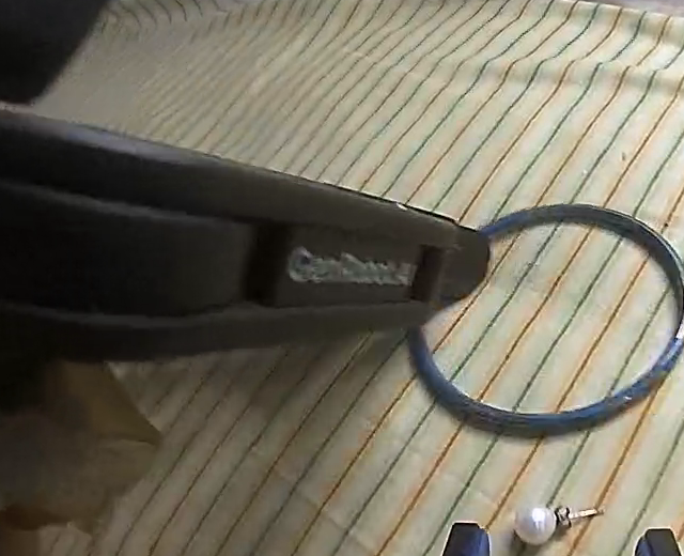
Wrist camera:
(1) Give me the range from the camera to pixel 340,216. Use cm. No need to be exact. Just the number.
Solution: 7
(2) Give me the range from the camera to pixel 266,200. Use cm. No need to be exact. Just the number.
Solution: 7
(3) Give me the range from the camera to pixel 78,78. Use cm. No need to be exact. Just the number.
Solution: 36
